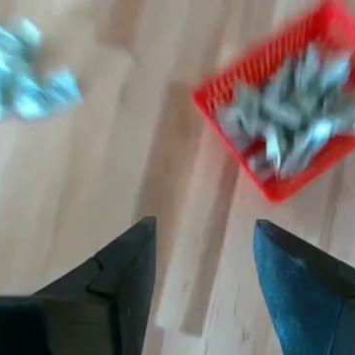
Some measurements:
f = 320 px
lateral and vertical gripper move to the basket near 305,114 ... 3.9 in right / 0.6 in up
gripper advance to level with the basket near 305,114 ... 7.4 in
